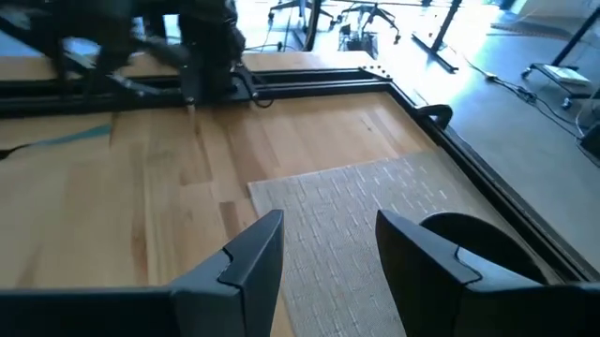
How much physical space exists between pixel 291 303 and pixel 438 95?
2.561 meters

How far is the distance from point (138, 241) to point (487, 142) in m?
2.354

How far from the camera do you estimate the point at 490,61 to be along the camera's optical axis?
317.6cm

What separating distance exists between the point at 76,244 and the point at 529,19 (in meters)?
6.062

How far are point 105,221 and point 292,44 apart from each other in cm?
256.3

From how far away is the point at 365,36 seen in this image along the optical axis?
7.233 ft

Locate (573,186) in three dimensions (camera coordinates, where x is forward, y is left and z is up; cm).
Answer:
(196.2, -173.6, -10.9)

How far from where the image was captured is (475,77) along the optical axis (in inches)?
113.32

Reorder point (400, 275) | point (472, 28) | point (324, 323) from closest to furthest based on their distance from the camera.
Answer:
point (400, 275) → point (324, 323) → point (472, 28)

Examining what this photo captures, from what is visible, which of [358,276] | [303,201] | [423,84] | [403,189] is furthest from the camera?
[423,84]

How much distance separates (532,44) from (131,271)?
4.903m

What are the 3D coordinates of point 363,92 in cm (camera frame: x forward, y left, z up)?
(64.9, -12.2, 16.6)

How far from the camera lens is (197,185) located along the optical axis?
407 mm

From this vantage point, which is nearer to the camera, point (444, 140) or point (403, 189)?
point (403, 189)

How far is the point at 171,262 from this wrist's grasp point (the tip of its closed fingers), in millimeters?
282

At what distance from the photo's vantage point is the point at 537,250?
428 millimetres

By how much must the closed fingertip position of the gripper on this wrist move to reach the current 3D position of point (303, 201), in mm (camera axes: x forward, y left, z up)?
(308, 14, -25)

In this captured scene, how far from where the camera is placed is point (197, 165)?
432 millimetres

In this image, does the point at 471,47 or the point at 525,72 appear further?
the point at 471,47

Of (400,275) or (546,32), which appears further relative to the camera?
(546,32)

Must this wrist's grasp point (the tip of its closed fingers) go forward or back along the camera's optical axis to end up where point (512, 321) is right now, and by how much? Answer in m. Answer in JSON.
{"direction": "back", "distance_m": 0.062}

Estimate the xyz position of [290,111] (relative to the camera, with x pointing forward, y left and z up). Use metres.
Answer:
(0.558, 0.029, 0.106)

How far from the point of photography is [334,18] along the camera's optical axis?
2.969 meters

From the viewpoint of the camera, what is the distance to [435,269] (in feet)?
0.222

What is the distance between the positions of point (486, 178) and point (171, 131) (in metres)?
0.512

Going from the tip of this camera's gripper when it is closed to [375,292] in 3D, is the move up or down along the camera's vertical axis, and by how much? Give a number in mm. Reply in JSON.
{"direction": "down", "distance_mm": 120}

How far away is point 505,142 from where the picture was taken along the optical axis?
2.189 m
